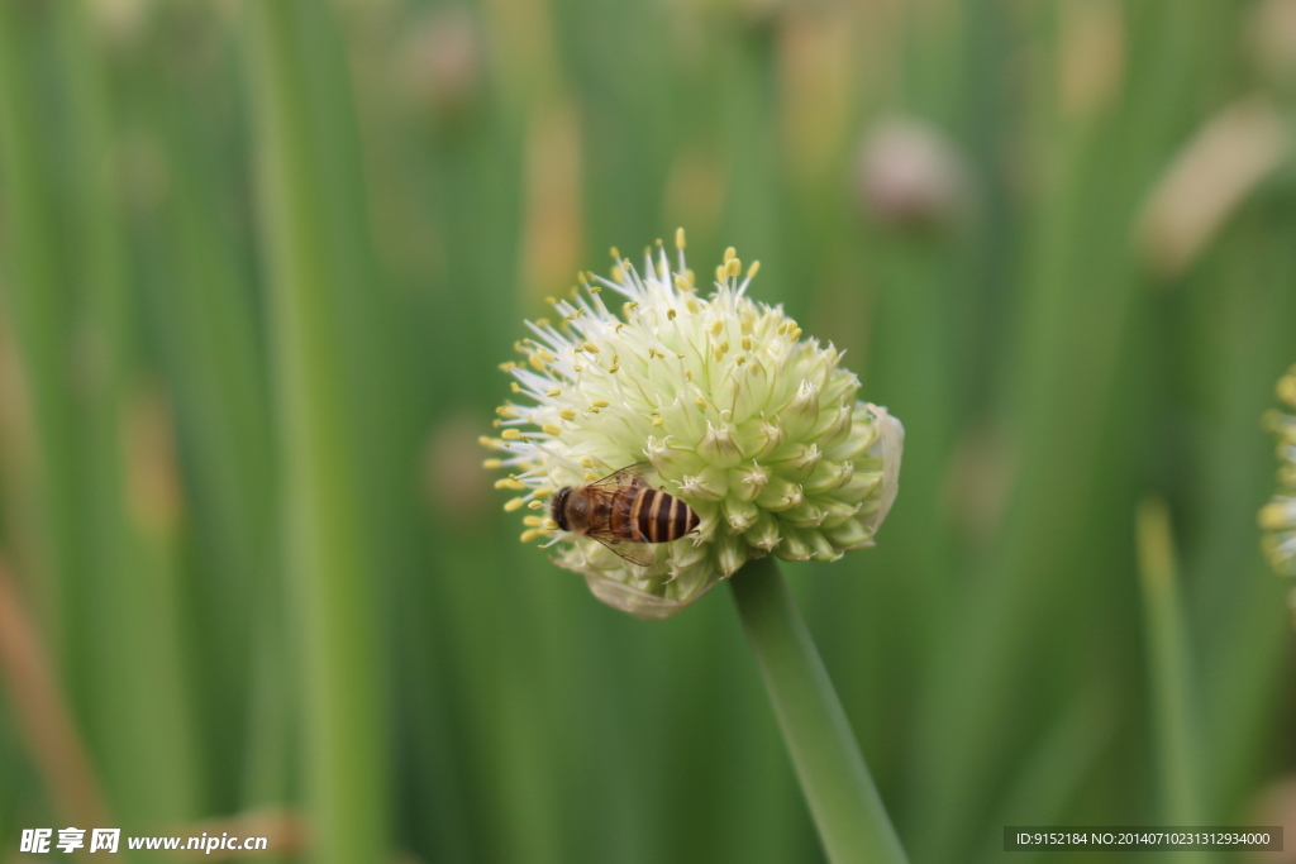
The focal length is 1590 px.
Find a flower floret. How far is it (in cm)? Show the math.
Location: (694, 426)
Edge pixels: (510, 364), (892, 496)
Apparent span = sqrt((892 - 510)^2 + (496 - 364)^2) = 404 px
Actual span: about 3.2 cm
Distance from the camera = focal length * actual span / apparent span = 1590 * 3.2 / 404 = 12.6 cm
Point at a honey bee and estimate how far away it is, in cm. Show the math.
Location: (624, 514)
Edge pixels: (552, 502), (696, 524)
Apparent span = sqrt((696 - 552)^2 + (524 - 502)^2) = 146 px
Actual span: about 1.2 cm
Distance from the camera = focal length * actual span / apparent span = 1590 * 1.2 / 146 = 13.1 cm
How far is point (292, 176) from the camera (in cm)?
15.7
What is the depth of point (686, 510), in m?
0.121
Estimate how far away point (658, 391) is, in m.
0.126
